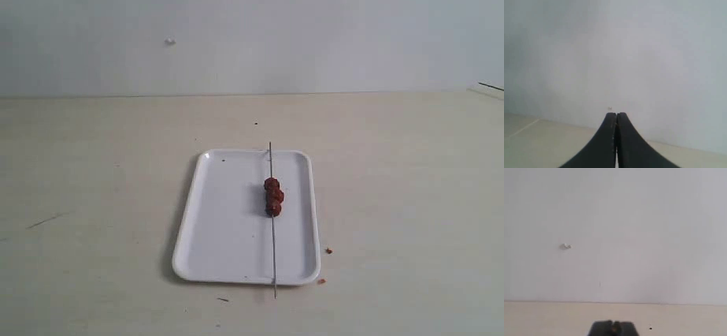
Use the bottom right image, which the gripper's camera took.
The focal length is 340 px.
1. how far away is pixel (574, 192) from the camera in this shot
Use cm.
roughly 65.8 cm
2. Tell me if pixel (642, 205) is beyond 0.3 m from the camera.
yes
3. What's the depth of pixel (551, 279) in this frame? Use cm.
roughly 71.0 cm
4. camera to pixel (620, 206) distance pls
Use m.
roughly 0.695 m
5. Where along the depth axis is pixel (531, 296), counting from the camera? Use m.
roughly 0.712 m
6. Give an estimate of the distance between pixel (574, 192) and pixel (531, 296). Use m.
roughly 0.235 m
